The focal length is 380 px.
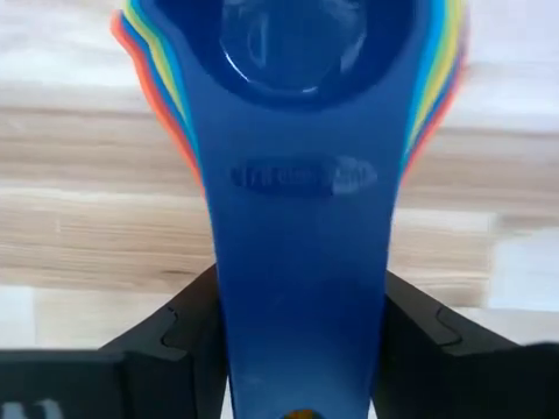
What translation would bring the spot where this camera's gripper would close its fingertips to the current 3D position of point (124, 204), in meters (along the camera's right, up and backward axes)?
(-0.069, 0.022, -0.047)

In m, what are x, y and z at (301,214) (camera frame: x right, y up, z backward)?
(0.004, -0.001, -0.066)

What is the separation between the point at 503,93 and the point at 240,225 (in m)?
0.151

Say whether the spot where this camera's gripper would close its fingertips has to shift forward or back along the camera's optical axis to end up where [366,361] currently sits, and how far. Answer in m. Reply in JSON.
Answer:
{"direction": "back", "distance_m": 0.033}

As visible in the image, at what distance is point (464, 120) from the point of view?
6.51 inches

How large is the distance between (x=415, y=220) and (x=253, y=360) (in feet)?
0.387

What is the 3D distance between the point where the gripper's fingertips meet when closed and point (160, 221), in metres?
0.075

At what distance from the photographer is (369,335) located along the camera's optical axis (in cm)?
7.5

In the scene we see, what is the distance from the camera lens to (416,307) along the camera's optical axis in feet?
0.248

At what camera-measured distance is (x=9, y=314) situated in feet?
0.519

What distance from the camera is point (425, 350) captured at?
0.216 ft

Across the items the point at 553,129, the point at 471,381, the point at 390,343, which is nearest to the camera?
the point at 471,381

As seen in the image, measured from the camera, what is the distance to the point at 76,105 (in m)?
0.149

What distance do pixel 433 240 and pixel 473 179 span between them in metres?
0.031

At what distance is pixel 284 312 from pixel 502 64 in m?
0.153

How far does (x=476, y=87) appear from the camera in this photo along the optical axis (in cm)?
16.4

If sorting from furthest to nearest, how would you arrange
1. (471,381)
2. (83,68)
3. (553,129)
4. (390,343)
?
1. (553,129)
2. (83,68)
3. (390,343)
4. (471,381)

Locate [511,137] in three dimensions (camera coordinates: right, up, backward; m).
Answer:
(0.099, 0.031, -0.169)

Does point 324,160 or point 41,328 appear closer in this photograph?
point 324,160

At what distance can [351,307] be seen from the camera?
0.072 metres

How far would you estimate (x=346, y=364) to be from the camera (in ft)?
0.249

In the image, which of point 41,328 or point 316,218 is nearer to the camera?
point 316,218

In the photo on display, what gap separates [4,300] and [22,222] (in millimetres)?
37

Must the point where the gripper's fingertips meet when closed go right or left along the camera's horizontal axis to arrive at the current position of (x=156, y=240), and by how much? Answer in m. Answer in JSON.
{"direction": "left", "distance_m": 0.056}

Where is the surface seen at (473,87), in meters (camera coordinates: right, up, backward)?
(0.081, 0.051, -0.164)

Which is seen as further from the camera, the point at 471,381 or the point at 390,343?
the point at 390,343
